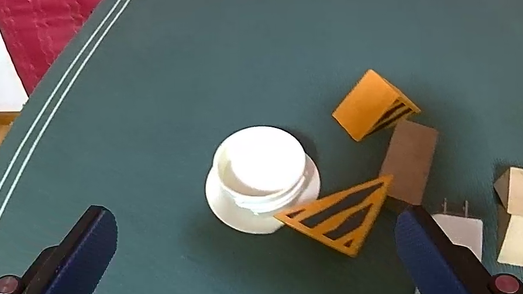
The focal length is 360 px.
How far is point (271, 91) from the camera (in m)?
0.27
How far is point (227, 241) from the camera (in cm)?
18.2
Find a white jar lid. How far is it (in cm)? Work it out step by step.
Position in the image: (262, 183)
Endpoints: (214, 214), (301, 144)
Apparent span = √((301 - 214)² + (214 - 144)²) = 112 px
True span ≈ 6.2 cm
Depth = focal length × true span / apparent span = 360 × 6.2 / 112 = 19.9 cm
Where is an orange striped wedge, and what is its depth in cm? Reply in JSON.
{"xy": [341, 215], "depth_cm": 15.3}
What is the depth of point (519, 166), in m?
0.19
